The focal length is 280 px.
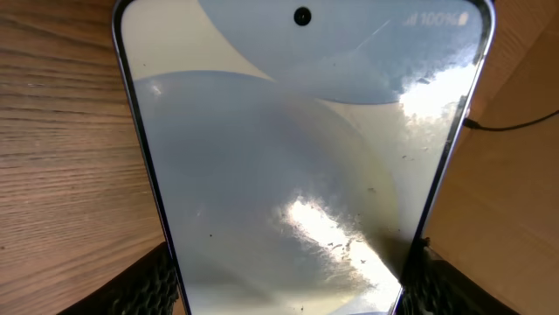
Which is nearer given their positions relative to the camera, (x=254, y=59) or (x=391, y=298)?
(x=254, y=59)

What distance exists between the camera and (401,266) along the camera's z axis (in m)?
0.086

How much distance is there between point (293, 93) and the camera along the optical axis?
0.210 feet

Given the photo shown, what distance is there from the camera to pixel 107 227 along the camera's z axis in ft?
0.724

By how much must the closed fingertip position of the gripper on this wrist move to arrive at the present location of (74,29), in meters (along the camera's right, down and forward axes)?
(-0.102, -0.098, 0.045)

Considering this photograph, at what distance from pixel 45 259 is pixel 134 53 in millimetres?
222

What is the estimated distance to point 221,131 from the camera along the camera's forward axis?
6.8 cm

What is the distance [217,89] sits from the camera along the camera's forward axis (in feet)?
0.209

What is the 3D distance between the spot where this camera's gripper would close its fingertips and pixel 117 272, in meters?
0.227

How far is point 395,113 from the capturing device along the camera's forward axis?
0.214ft

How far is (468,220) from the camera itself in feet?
2.474

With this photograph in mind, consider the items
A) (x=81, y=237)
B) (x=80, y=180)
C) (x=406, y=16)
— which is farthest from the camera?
(x=81, y=237)

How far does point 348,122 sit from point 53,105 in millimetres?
166

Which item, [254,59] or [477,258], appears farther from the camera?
[477,258]

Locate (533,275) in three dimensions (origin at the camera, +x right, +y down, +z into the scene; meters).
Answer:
(0.601, 0.278, 0.668)

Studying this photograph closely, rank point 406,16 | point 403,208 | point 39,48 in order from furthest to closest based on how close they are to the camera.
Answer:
point 39,48, point 403,208, point 406,16

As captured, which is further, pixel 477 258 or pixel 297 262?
pixel 477 258

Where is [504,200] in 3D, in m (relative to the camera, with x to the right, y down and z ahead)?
(0.554, 0.106, 0.695)

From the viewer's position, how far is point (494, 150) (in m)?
0.700

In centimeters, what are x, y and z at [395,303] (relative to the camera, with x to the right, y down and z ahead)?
(3.9, 4.9, 9.5)

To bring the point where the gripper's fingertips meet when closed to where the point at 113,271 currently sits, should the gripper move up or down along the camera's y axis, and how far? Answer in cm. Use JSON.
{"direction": "down", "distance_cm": 6.8}

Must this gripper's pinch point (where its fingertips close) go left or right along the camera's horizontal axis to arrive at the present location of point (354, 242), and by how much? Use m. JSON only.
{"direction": "right", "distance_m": 0.022}

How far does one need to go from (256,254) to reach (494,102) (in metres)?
0.824

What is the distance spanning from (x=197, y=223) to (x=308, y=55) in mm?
53

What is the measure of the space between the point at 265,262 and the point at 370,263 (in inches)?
1.25

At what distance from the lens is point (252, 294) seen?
93mm

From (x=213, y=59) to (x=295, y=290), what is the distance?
74 millimetres
